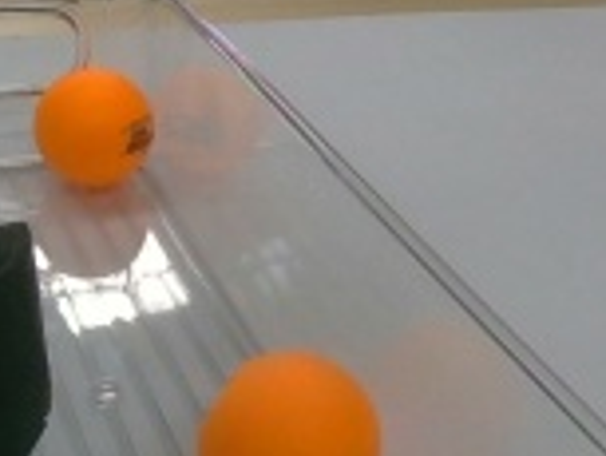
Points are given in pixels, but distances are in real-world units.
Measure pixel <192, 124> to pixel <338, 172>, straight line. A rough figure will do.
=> 10 cm
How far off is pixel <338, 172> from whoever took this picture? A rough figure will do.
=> 20 cm
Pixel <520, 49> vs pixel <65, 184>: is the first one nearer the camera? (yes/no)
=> No
